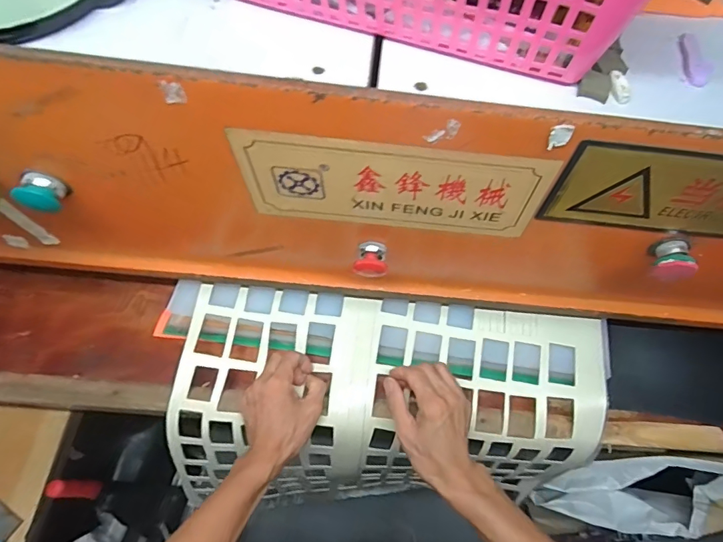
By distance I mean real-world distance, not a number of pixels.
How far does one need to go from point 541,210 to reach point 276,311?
374mm

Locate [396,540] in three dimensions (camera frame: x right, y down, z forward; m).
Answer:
(0.105, 0.771, 1.274)

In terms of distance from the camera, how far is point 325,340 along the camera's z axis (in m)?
0.61

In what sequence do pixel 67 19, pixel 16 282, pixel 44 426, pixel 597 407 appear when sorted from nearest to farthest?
pixel 67 19 → pixel 597 407 → pixel 16 282 → pixel 44 426

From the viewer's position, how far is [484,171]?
1.204 ft

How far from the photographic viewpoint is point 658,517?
2.702 feet

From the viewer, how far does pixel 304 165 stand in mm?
392

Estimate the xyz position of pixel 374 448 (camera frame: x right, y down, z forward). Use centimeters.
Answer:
(1.9, 23.5, 59.3)

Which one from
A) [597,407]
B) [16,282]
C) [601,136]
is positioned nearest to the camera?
[601,136]

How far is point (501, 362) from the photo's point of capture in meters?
0.58

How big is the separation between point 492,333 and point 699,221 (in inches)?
11.09

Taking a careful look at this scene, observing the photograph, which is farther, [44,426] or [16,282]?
[44,426]

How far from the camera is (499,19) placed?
0.30 meters

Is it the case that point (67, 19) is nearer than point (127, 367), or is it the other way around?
point (67, 19)

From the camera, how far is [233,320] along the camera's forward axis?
0.62 metres

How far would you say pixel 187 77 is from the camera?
0.32m

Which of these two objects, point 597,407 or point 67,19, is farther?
point 597,407

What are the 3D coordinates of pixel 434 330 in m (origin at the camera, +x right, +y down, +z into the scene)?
(0.102, 0.081, 0.603)

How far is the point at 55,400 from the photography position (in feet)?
1.98

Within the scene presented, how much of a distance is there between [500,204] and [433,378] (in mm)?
213

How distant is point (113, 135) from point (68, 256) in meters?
0.29

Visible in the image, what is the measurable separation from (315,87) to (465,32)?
0.381 ft

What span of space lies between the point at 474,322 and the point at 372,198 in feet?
0.90
